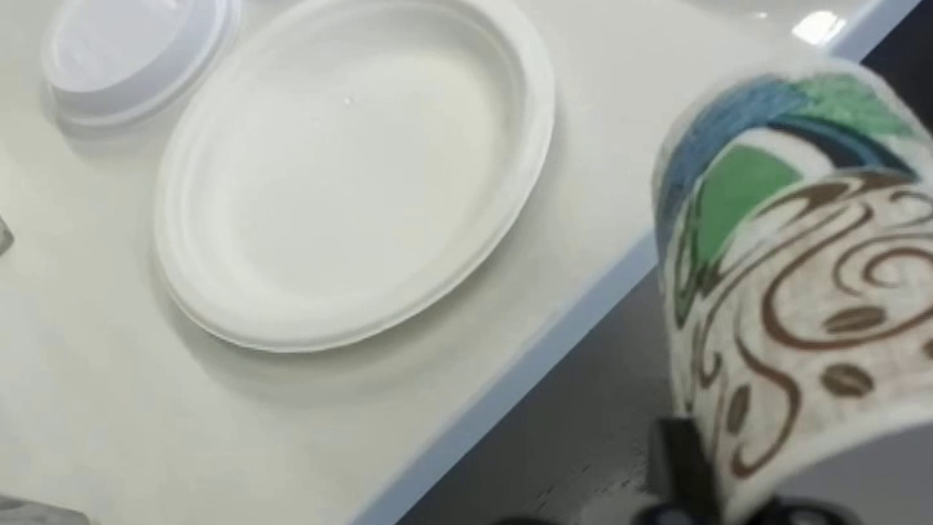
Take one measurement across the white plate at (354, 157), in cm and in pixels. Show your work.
Actual size ≈ 15.1 cm
Edge pixels: (177, 302), (529, 23)
Size in the image = √((529 − 177)² + (302 − 23)²) = 449 px
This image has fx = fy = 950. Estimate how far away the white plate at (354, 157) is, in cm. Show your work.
Depth = focal length × actual size / size in the image = 950 × 15.1 / 449 = 31.9 cm
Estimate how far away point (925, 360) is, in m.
0.125
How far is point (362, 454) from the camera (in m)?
0.287
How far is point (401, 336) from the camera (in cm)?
29.8
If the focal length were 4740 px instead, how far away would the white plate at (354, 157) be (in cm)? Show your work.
Depth = focal length × actual size / size in the image = 4740 × 15.1 / 449 = 159.4 cm
